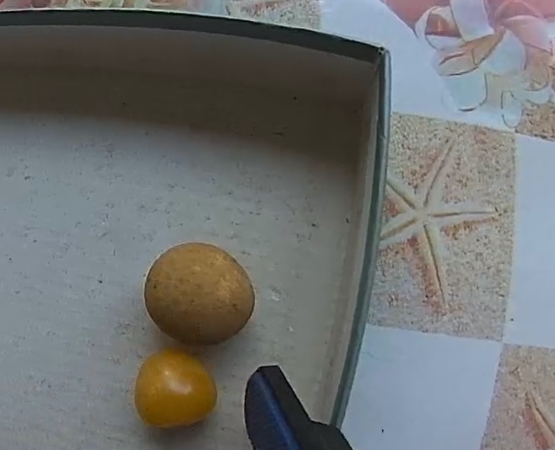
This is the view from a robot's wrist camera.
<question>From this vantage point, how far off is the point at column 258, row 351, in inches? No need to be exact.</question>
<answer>6in</answer>
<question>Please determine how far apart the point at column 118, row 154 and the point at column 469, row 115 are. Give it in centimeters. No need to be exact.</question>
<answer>11cm</answer>
